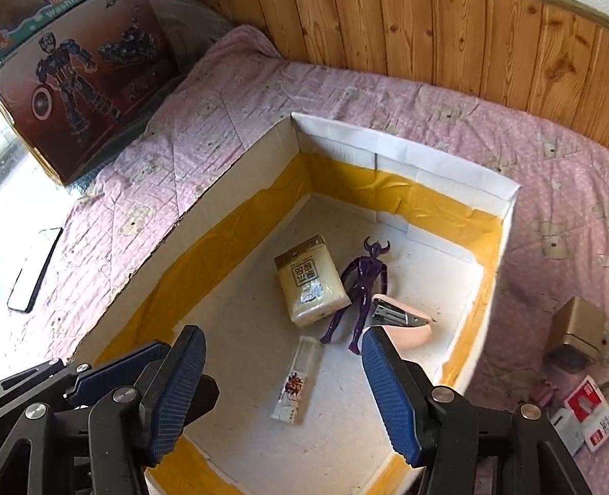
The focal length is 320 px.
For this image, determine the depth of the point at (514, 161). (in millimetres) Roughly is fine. ~370 millimetres.
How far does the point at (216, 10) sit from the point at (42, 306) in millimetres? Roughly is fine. ~730 millimetres.
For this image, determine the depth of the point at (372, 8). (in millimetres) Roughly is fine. ~440 millimetres.
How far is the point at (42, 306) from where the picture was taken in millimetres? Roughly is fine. ~374 millimetres.
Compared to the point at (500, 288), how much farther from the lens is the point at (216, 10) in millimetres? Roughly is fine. ~314 millimetres.
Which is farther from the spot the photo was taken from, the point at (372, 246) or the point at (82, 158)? The point at (82, 158).
